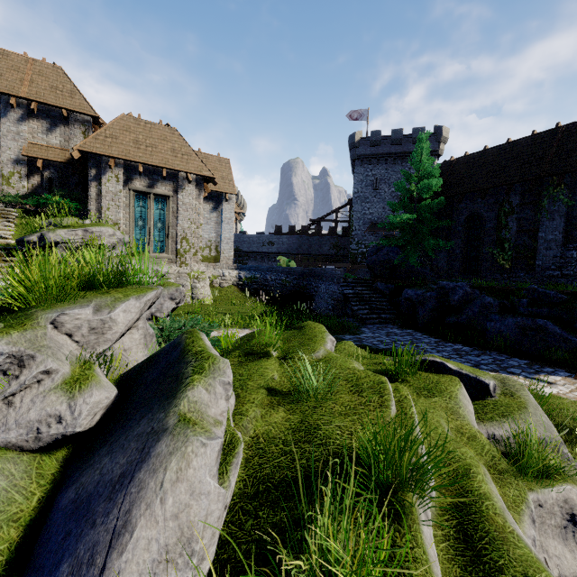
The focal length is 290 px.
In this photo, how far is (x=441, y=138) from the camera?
3459cm

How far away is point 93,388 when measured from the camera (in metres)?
3.27

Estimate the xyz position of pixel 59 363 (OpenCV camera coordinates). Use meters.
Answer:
(-2.60, 0.85, 3.27)

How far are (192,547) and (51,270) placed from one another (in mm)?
3691

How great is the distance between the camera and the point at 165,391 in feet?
9.64

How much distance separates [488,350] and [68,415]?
36.9ft

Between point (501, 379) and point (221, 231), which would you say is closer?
point (501, 379)

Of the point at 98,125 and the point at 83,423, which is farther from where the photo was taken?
the point at 98,125

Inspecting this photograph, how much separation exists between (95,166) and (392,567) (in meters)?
19.1

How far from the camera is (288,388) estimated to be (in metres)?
4.46

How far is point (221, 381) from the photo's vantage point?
2918 mm

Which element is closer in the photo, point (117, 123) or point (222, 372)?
point (222, 372)

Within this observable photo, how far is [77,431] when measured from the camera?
9.90 ft

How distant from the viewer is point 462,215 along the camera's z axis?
62.5 feet

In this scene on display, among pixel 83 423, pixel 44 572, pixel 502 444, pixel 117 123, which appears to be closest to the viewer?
pixel 44 572

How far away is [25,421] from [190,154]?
59.8 ft

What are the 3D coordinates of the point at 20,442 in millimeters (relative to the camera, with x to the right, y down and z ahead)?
(-2664, 1527, 2865)

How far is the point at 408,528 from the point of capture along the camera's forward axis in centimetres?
234

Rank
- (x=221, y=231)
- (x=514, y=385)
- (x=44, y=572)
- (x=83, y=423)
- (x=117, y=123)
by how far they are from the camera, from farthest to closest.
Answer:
1. (x=221, y=231)
2. (x=117, y=123)
3. (x=514, y=385)
4. (x=83, y=423)
5. (x=44, y=572)

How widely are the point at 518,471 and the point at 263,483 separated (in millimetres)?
3582

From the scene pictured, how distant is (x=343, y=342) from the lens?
862cm

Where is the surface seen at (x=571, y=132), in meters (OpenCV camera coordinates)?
(15.05, -8.33, 15.36)

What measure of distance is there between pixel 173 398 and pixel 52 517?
1373mm
